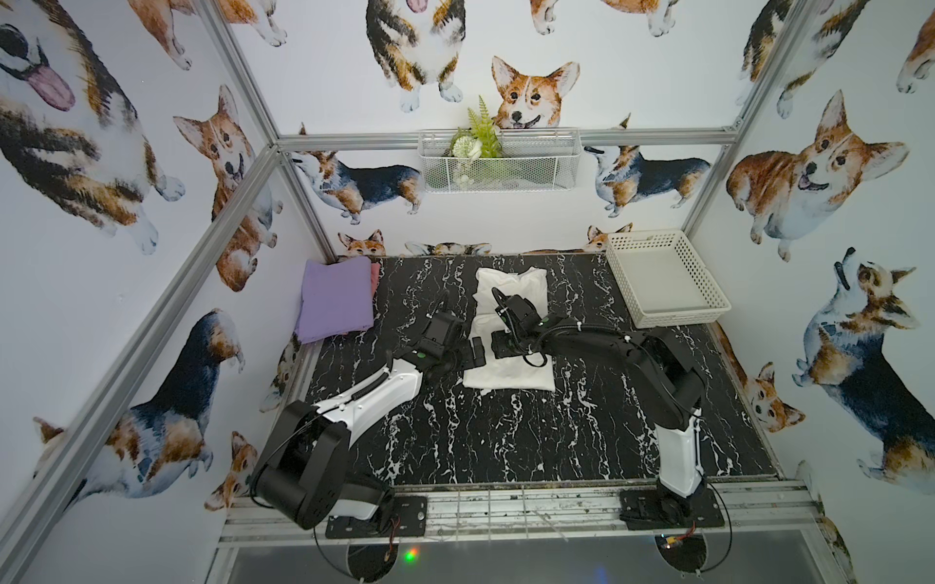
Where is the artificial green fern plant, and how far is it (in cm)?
(478, 139), 83.4 cm
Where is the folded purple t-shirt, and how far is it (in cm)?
(337, 299), 107.1 cm
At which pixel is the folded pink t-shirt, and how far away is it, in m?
(375, 267), 1.186 m
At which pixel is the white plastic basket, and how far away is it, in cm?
(665, 282), 112.4 cm
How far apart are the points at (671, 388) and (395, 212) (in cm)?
91.4
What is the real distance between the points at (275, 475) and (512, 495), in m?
0.508
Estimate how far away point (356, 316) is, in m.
1.049
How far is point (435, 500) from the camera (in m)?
0.783
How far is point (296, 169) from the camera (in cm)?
101.0
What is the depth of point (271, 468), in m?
0.446
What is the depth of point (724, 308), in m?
1.017
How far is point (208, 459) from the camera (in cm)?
70.6
